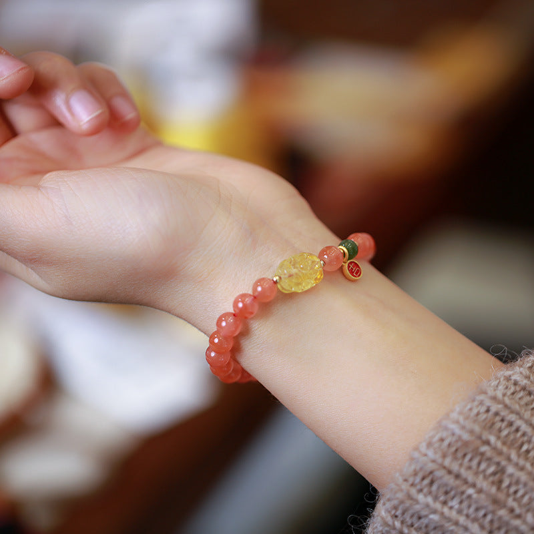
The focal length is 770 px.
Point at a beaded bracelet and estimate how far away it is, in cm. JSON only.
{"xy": [287, 283], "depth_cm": 22.7}
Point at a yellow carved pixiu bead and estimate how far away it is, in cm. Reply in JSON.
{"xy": [299, 273], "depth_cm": 22.8}
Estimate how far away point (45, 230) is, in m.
0.226
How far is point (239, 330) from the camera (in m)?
0.230
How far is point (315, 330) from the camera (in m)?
0.228
